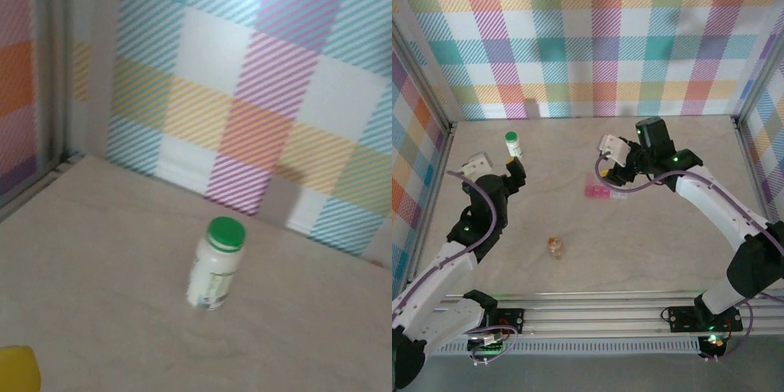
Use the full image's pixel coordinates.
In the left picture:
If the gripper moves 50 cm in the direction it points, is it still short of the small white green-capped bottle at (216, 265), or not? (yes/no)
no
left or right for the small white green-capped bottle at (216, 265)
left
